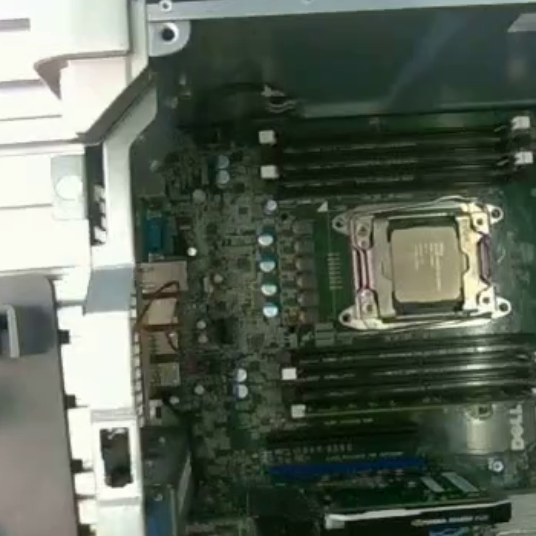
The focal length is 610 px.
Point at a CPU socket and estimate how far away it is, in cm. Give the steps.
Position in the image: (421, 265)
Endpoints: (353, 269), (489, 259)
Span in the image = √((489 − 353)² + (269 − 259)²) = 136 px
Physical span ≈ 8.1 cm
Distance = focal length × physical span ÷ span in the image = 610 × 8.1 ÷ 136 = 36.3 cm
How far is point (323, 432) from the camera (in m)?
0.35
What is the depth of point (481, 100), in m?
0.35
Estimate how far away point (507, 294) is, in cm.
36.0
